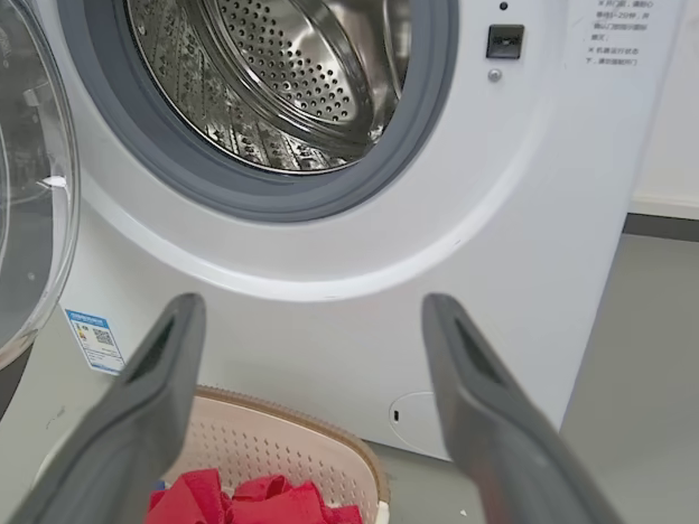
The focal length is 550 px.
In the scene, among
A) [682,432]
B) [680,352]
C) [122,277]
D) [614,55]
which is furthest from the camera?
[680,352]

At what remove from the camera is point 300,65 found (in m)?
0.82

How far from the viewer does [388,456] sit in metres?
0.67

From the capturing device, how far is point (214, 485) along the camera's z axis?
1.767 feet

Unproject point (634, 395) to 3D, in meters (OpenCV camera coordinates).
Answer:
(0.370, 0.176, 0.746)

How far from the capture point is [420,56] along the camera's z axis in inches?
15.70

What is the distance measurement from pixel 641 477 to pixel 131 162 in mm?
662

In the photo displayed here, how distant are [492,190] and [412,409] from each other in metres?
0.27

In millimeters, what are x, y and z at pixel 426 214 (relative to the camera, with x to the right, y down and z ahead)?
(62, -39, 471)

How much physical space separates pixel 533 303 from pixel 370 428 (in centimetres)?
26.3

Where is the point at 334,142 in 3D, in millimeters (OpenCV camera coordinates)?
(-26, -177, 833)

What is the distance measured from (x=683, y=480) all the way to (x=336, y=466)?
1.348 ft

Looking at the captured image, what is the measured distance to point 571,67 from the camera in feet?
1.18

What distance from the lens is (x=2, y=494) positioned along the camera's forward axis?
62.9 centimetres

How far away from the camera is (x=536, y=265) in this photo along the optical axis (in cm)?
44.9

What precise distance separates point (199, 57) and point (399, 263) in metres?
0.50

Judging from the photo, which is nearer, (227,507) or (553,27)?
(553,27)

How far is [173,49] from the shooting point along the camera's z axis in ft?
2.47

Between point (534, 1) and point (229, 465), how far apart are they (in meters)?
0.53

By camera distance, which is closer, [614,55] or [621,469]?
[614,55]

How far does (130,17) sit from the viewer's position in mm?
527

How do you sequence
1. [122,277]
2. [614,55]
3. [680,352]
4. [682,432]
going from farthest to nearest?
[680,352], [682,432], [122,277], [614,55]
